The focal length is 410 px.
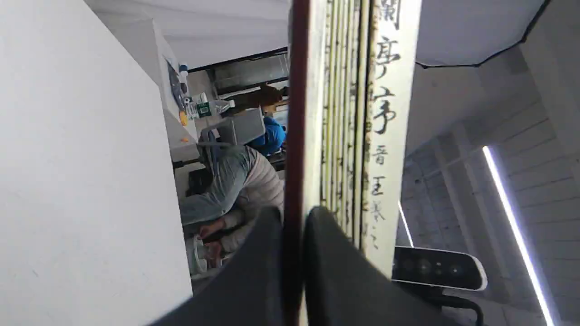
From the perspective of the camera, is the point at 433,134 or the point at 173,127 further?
the point at 433,134

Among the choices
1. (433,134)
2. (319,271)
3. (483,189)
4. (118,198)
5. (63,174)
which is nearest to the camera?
(319,271)

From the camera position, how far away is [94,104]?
450 millimetres

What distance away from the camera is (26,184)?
0.29 metres

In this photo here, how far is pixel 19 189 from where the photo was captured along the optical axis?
286 mm

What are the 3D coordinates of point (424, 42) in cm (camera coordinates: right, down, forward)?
(63.7, -44.3, 187.8)

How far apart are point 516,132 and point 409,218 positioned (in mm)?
2136

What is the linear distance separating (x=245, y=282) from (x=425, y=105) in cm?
452.3

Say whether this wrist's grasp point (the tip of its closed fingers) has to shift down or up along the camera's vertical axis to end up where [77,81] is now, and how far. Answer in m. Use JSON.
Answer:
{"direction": "up", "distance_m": 0.088}

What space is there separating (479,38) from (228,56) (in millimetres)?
1230

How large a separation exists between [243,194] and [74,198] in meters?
2.22

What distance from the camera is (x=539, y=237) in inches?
131.14

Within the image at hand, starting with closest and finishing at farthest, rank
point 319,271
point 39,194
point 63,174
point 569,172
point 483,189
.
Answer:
1. point 319,271
2. point 39,194
3. point 63,174
4. point 569,172
5. point 483,189

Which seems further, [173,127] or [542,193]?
[542,193]

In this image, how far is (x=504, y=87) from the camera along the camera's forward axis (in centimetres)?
341.8

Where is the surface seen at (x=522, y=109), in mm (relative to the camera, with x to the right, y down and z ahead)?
(1895, -235, 3296)

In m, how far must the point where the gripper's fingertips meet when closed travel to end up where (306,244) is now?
0.02

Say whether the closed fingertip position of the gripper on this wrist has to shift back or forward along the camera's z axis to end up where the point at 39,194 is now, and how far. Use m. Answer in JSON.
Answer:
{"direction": "forward", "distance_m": 0.187}

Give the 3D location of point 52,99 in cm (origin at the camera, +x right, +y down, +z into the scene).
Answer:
(-20.4, -3.4, 36.0)

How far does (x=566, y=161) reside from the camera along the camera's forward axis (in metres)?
3.00

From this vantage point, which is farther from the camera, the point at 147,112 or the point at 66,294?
the point at 147,112

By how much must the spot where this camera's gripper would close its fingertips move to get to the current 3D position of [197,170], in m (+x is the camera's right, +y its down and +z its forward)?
(-0.646, 0.197, 2.863)

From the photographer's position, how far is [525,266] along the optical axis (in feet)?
11.39

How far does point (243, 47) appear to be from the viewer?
84.91 inches

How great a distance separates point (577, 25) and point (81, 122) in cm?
317.9

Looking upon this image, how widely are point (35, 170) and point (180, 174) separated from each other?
2.71 meters

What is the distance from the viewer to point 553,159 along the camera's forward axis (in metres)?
3.10
